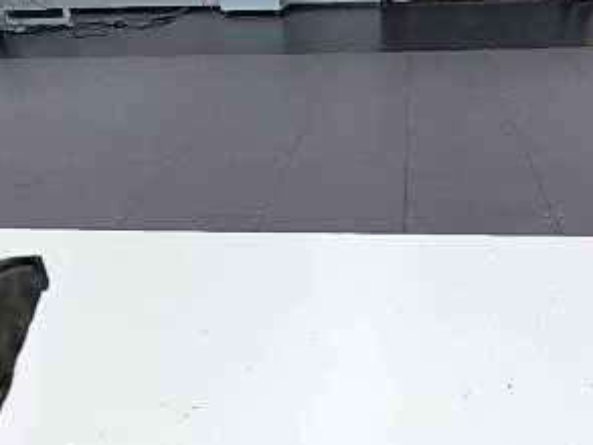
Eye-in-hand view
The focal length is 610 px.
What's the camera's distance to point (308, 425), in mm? I'd estimate 332 mm.
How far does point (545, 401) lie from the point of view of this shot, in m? It's 0.325 m away.
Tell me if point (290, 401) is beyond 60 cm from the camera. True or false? false
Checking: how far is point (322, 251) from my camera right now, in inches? Somewhere near 19.6 in.
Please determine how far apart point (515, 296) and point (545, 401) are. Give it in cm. My estimate is 10.2 cm.
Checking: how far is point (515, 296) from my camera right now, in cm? The depth is 41.4 cm.
